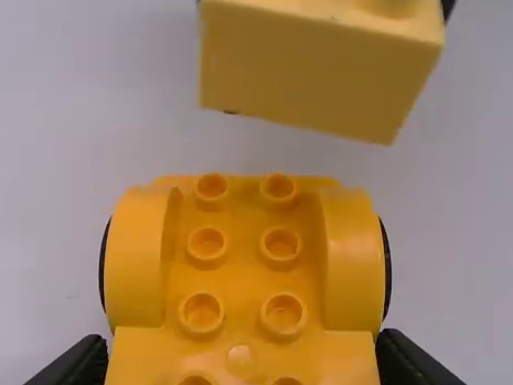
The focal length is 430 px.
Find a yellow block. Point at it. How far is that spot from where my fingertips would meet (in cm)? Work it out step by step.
Where the fingertips would meet: at (241, 356), depth ≈ 9.5 cm
Yellow block: at (323, 28), depth ≈ 5.8 cm
Ahead = object depth - fingertip depth = 5.8 - 9.5 = -3.7 cm
Right of the fingertips ≈ 1.1 cm
Down from the fingertips ≈ -5.8 cm
Total distance = √(ahead² + right² + down²) = √((-3.7)² + 1.1² + (-5.8)²) = 7.0 cm
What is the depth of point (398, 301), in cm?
11.4
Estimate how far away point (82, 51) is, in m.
0.178
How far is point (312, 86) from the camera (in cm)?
6.4
